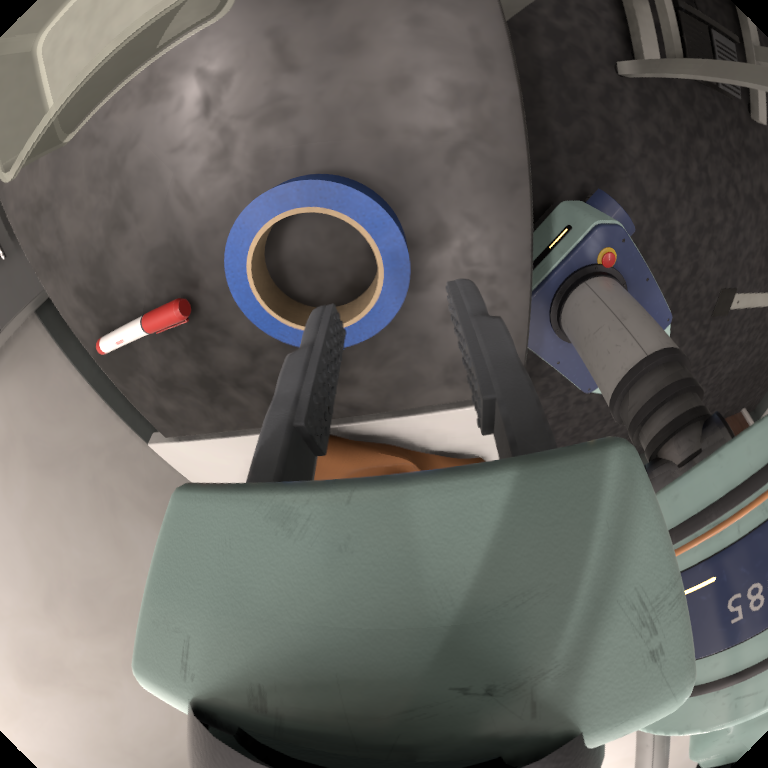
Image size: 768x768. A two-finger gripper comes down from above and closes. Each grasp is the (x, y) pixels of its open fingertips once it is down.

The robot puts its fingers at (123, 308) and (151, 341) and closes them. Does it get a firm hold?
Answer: Yes

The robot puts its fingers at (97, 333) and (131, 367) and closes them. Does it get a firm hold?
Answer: No

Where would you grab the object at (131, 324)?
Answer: [[127, 308], [149, 340]]

